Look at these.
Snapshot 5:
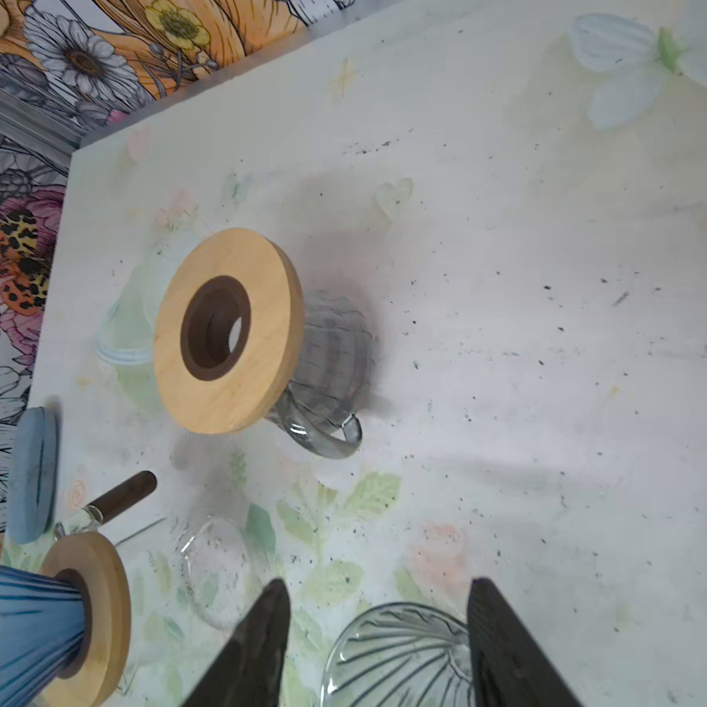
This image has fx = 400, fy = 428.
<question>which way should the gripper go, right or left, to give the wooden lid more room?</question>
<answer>right</answer>
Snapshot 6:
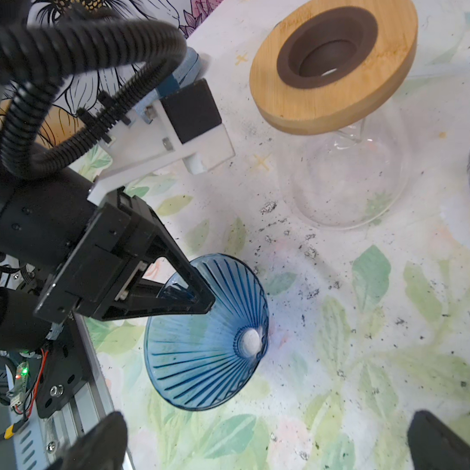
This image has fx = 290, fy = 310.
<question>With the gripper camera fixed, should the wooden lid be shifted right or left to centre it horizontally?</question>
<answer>left</answer>
